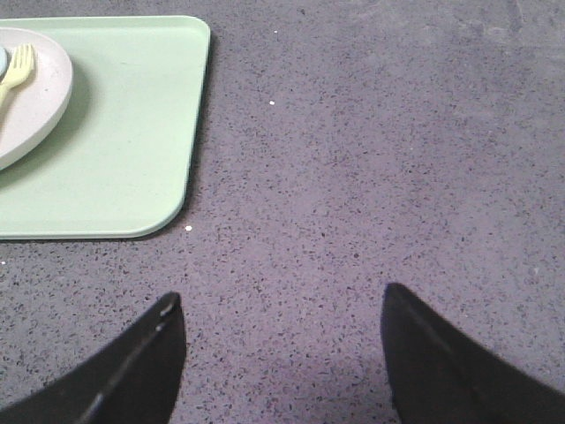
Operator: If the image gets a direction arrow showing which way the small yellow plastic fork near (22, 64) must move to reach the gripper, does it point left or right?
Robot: Right.
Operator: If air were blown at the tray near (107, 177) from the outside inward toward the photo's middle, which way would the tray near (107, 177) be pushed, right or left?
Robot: Right.
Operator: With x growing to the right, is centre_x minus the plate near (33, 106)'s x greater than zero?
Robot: Yes.
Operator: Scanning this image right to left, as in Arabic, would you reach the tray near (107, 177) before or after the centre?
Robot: After.
